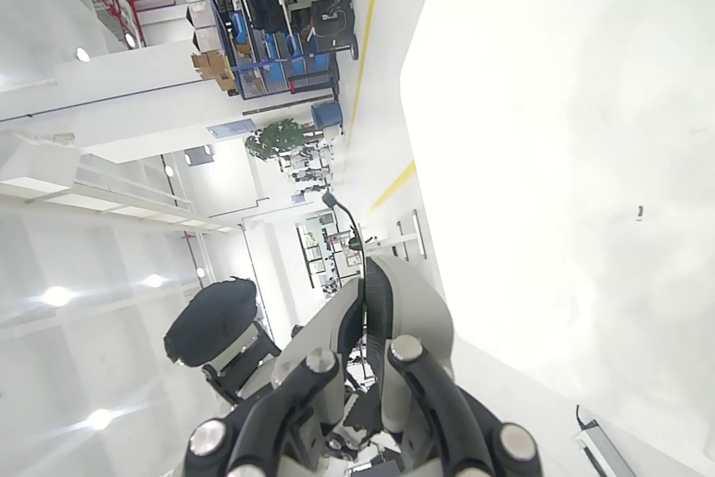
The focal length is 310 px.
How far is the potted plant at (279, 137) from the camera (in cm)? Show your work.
True size ≈ 104.6 cm
Endpoints: (248, 151), (303, 127)
Apparent size = √((303 - 248)² + (151 - 127)²) = 60 px
Depth = focal length · true size / apparent size = 310 · 104.6 / 60 = 540.4 cm
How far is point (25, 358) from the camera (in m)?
3.773
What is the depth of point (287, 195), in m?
6.861
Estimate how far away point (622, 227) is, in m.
0.251
